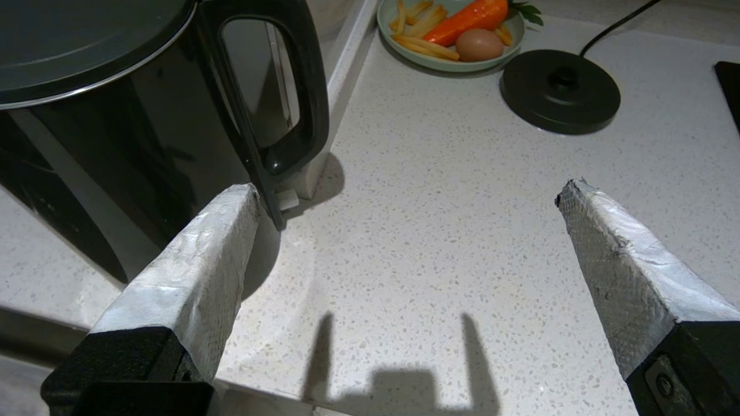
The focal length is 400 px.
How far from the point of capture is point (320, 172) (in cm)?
40.6

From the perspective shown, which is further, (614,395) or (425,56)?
(425,56)

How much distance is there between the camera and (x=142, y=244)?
0.242m

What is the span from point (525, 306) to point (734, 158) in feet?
1.095

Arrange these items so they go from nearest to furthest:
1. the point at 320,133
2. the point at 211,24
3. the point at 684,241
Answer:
the point at 211,24 → the point at 320,133 → the point at 684,241

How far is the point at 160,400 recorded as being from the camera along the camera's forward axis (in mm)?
63

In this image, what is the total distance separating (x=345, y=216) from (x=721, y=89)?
1.724 feet

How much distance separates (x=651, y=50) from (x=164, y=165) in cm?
64.2

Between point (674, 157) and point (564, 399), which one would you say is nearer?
point (564, 399)

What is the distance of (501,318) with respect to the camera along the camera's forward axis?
338mm

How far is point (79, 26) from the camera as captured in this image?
17.0 cm

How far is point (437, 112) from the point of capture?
474 mm

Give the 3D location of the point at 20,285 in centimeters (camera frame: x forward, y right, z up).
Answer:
(33.7, -29.4, -6.5)

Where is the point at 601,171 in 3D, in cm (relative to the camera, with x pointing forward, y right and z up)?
(43.5, 25.2, 3.9)

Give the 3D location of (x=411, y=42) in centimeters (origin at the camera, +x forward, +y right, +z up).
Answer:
(51.5, 5.3, 21.1)

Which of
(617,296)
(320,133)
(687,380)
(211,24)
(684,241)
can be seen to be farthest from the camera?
(684,241)

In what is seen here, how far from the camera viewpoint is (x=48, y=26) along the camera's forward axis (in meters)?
0.169

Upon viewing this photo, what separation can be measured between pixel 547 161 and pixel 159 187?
38.3cm

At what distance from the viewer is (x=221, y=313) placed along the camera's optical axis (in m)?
0.091

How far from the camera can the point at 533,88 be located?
48.1cm

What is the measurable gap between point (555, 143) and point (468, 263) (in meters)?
0.195

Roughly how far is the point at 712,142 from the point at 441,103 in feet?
1.048

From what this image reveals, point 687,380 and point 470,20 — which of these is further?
point 470,20
